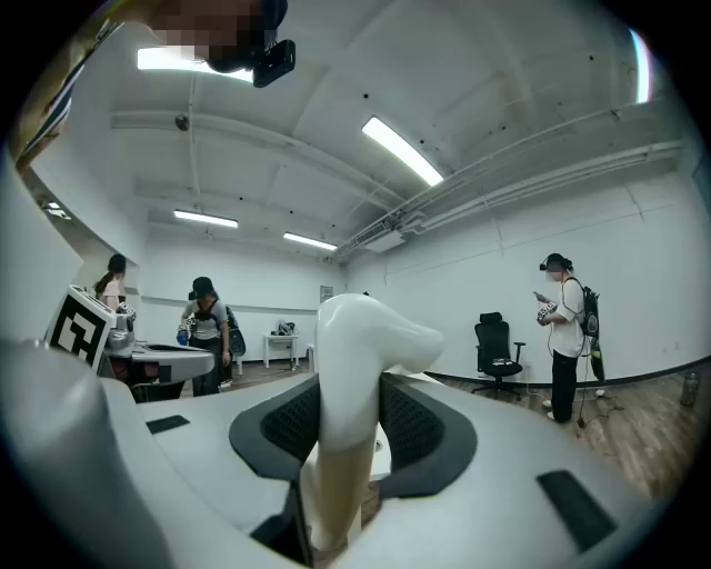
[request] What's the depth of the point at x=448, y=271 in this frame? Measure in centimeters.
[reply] 300.1cm
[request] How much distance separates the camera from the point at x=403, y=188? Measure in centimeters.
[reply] 293.6cm
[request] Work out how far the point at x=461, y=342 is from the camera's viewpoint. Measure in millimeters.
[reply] 2612mm
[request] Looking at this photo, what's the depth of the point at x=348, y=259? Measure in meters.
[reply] 5.611m
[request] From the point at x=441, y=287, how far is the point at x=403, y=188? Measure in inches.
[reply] 82.3in
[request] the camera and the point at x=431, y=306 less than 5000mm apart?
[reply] Yep
